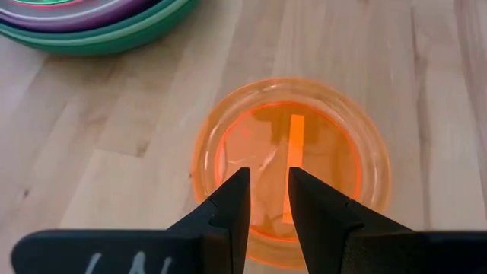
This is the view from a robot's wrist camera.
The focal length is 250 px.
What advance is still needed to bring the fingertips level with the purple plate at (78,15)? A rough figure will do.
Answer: Roughly 13 cm ahead of the tips.
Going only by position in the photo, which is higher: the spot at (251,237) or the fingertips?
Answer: The fingertips are higher in the photo.
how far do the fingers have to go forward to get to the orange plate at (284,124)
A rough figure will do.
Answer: 12 cm forward.
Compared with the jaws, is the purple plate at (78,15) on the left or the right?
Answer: I'd say left.
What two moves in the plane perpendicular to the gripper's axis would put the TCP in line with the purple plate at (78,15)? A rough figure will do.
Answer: Go 15 cm left and 8 cm up.
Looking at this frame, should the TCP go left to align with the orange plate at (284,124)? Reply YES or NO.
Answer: NO
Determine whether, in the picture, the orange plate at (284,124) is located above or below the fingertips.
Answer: In the picture, the orange plate at (284,124) is above the fingertips.
